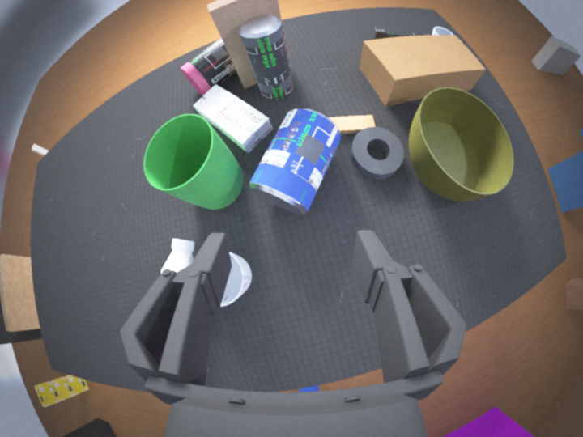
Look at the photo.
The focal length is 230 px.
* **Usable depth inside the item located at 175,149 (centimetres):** 11
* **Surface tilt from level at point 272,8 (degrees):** 90
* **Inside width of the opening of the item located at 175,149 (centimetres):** 9
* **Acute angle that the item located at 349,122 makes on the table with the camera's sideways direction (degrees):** 4
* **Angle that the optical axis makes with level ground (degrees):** 78
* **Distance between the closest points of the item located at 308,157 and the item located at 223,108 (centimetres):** 3
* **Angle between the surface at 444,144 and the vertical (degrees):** 90
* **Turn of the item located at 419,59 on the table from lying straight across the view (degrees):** 19
